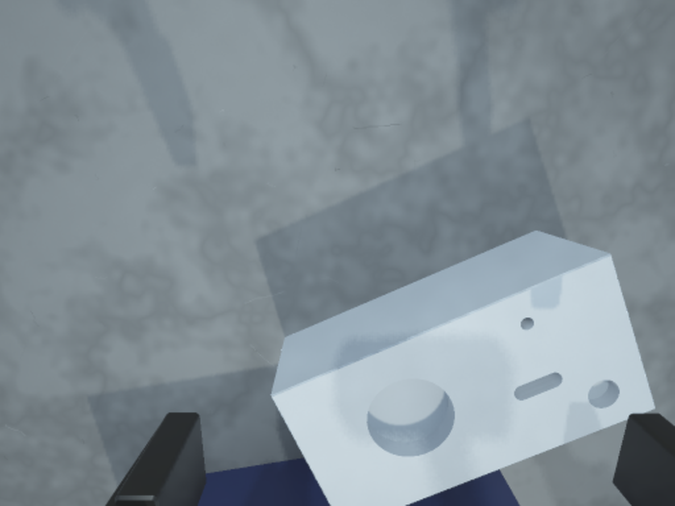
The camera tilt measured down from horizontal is 77 deg.
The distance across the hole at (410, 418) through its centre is 3 cm.
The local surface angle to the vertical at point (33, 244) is 90 deg.
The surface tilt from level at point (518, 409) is 0 deg.
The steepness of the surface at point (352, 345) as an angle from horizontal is 90 deg.
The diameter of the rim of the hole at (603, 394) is 1 cm.
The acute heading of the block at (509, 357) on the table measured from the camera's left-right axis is 24 deg.
